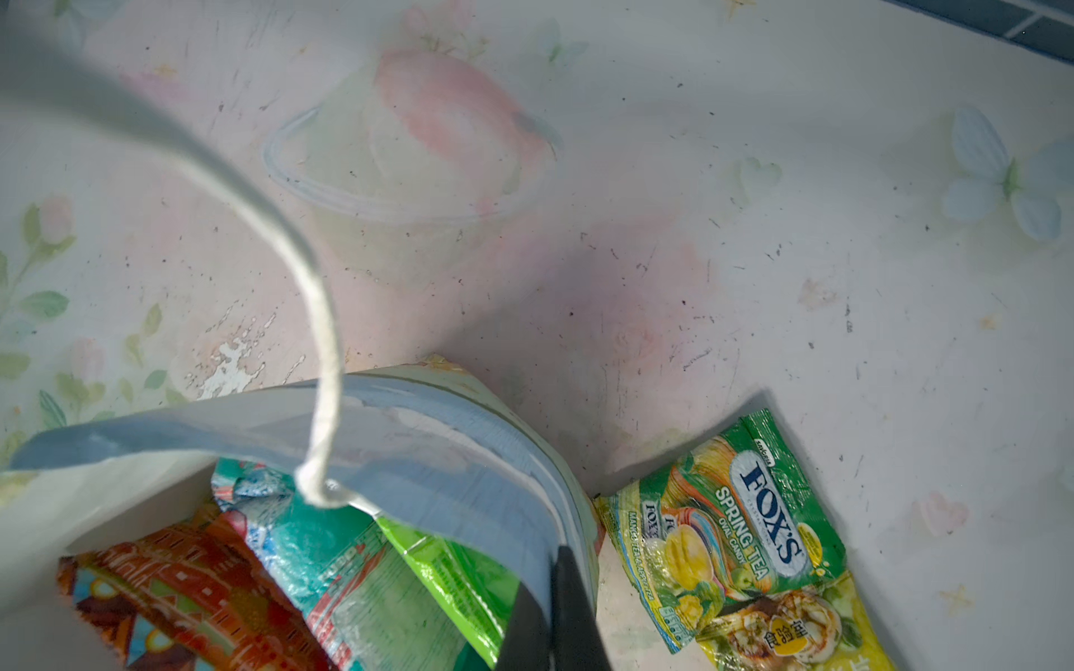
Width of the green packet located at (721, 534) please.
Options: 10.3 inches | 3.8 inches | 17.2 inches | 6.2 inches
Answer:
6.2 inches
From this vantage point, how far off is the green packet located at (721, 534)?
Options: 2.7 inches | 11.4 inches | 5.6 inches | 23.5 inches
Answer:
11.4 inches
